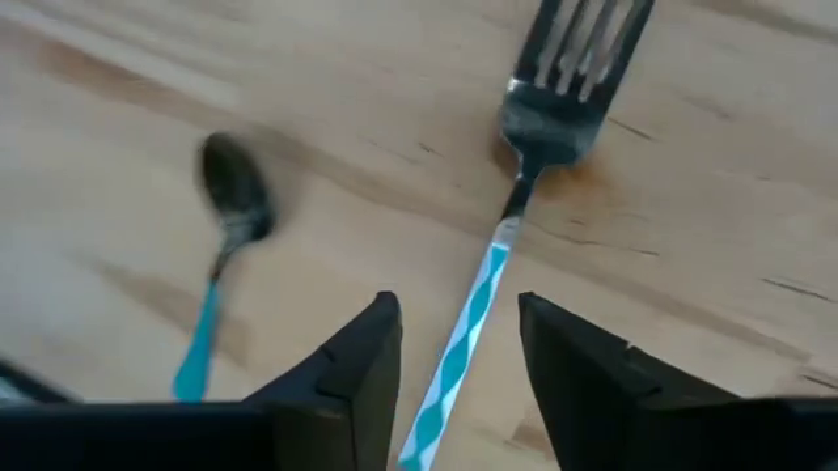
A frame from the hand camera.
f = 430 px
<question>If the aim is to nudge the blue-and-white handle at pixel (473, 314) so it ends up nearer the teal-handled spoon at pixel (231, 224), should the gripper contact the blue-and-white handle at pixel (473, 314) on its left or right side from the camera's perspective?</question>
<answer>right</answer>
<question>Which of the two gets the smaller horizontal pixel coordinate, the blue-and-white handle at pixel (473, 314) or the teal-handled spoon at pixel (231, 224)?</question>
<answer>the teal-handled spoon</answer>
